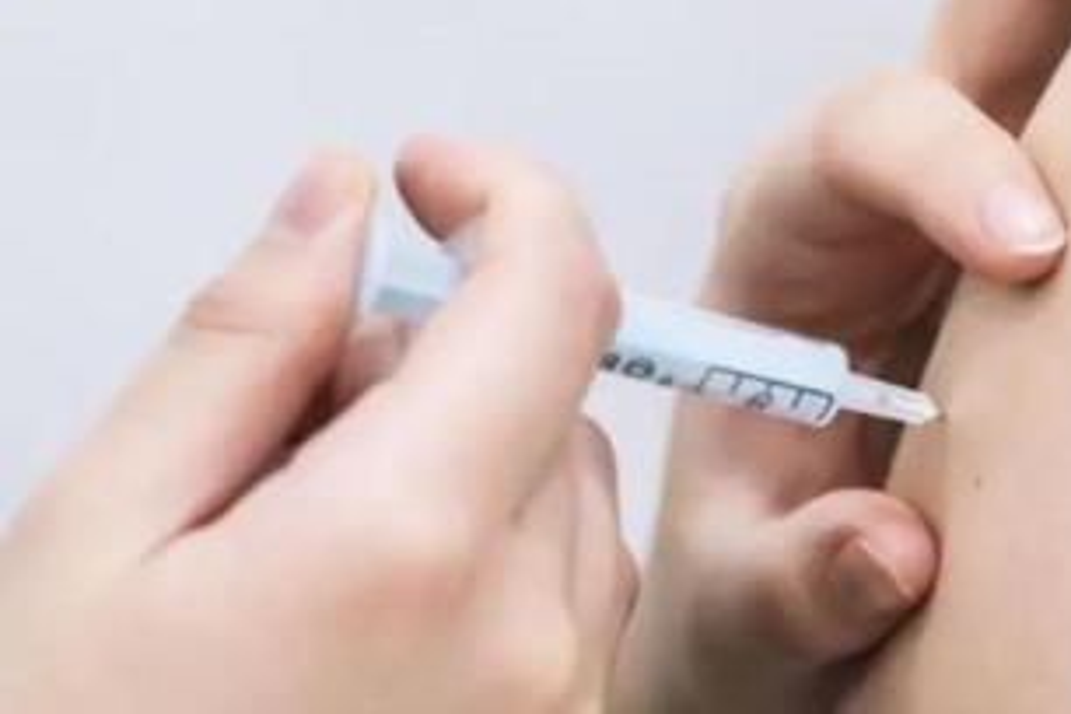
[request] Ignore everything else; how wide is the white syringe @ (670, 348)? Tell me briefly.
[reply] roughly 1.3 centimetres
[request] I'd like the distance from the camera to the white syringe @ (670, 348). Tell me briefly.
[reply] Estimated at 57.9 centimetres.
